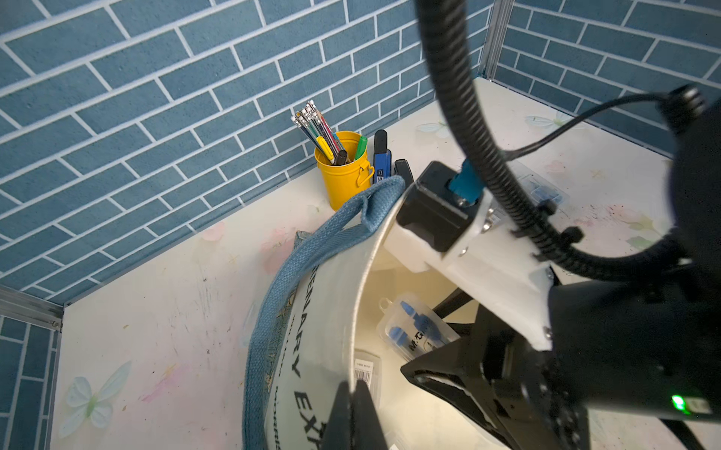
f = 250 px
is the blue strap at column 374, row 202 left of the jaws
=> No.
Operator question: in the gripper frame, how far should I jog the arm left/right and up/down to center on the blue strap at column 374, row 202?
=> 0.011 m to the right / 0.045 m up.
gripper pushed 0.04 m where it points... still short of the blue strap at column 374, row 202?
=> Yes.
